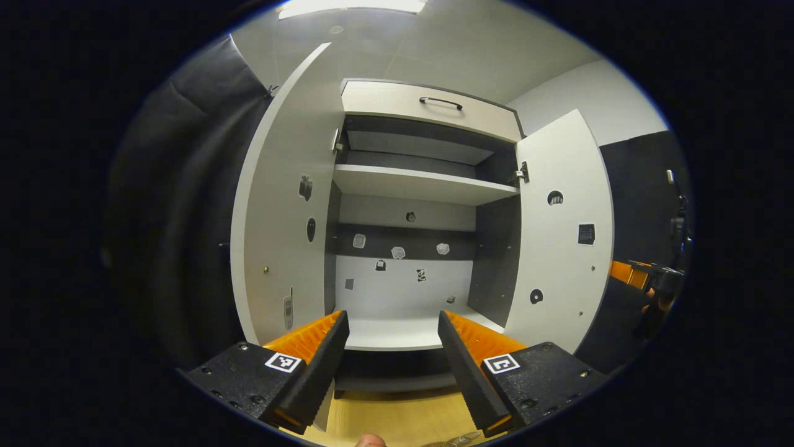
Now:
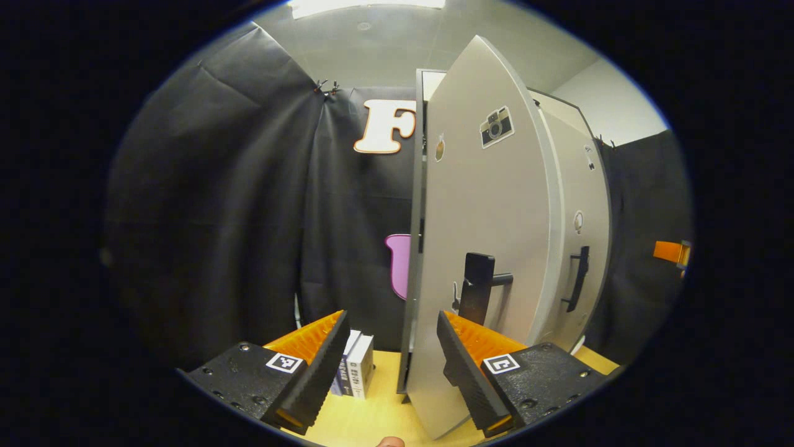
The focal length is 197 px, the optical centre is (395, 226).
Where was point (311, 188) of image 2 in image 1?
hidden
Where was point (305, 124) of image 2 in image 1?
[249, 129]
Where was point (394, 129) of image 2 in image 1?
hidden
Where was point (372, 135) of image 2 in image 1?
hidden
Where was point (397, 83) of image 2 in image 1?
hidden
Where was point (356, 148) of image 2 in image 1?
hidden
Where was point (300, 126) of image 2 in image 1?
[244, 132]
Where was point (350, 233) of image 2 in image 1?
hidden
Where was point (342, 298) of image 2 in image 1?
hidden
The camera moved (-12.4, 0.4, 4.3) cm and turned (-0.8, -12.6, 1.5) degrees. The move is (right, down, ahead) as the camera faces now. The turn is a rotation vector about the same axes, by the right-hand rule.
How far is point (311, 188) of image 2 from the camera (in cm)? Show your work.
Match in image 1: hidden, so can't triangulate
Depth by eye: about 67.5 cm
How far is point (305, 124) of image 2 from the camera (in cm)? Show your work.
Match in image 1: (249, 129)
Lens distortion: too large to triangulate
Depth by eye: about 60.0 cm
